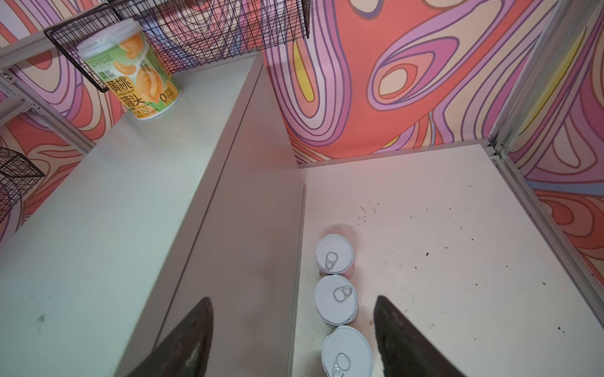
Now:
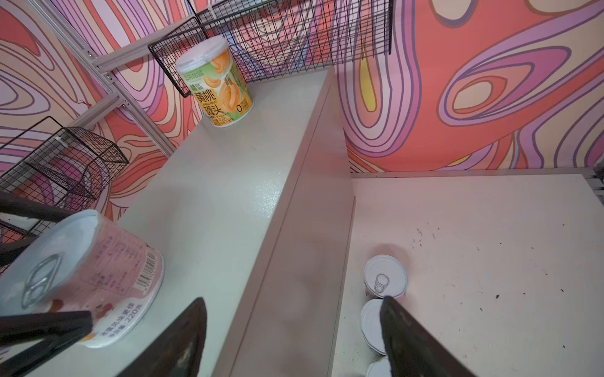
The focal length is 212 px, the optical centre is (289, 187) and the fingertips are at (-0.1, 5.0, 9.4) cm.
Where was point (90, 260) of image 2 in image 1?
out of view
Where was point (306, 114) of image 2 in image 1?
[233, 97]
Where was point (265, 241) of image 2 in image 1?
[185, 223]
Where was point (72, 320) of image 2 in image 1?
out of view
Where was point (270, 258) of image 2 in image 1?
[195, 242]
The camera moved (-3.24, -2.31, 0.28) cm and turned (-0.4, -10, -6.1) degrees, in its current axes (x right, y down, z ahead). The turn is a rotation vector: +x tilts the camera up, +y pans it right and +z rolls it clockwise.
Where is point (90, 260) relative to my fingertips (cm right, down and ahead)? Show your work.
In image 1: out of view, so can't triangulate
Depth by eye ≈ 13.4 cm
Right of the camera ≈ -12.6 cm
Down from the camera ≈ 4.3 cm
From the fingertips = (right, down, depth) - fingertips = (-12.6, 4.3, 13.4) - (-0.1, 5.0, 9.4) = (-12.5, -0.7, 4.0) cm
Is that point where the fingertips would close? no
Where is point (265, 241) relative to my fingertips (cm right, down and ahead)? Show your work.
In image 1: (185, 223)
Lens distortion: small
Without the rotation = (185, 223) rotated by (0.4, 10, 6.1) degrees = (225, 211)
Disparity in x = 225 - 265 = -40 px
Pixels from centre = 225 - 289 = -64 px
Depth = (focal length · move right - pixels from centre · move ahead) / disparity = (212 · (-3.24) - (-64) · 0.28) / (-40) = (-686.88 - (-17.92)) / (-40) = -668.96 / (-40) = 16.7 cm
Right of the camera ≈ -2.0 cm
Down from the camera ≈ 3.9 cm
From the fingertips = (right, down, depth) - fingertips = (-2.0, 3.9, 16.7) - (-0.1, 5.0, 9.4) = (-1.9, -1.1, 7.3) cm
Is that point where the fingertips would close? no
